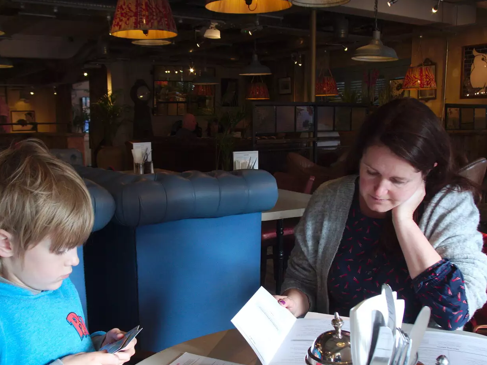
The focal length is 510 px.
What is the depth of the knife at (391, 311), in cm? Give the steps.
Opposite edges: (385, 283), (393, 334)
Physical span across the view: about 7.5 cm
Span in the image = sqrt((393 - 385)^2 + (334 - 283)^2) = 52 px
Depth = focal length * physical span / span in the image = 510 * 7.5 / 52 = 73.6 cm
